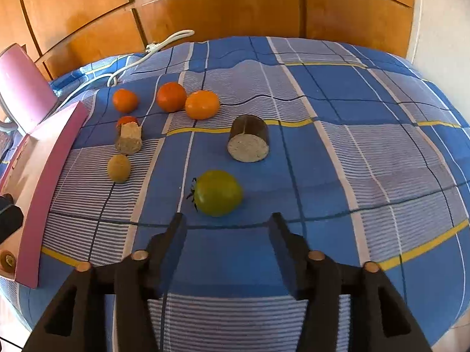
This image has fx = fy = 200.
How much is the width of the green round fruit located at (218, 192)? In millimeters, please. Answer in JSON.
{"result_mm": 33}
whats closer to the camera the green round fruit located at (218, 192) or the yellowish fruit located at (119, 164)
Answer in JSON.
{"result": "green round fruit"}
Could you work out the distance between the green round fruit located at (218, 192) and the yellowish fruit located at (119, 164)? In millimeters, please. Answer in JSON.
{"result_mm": 107}
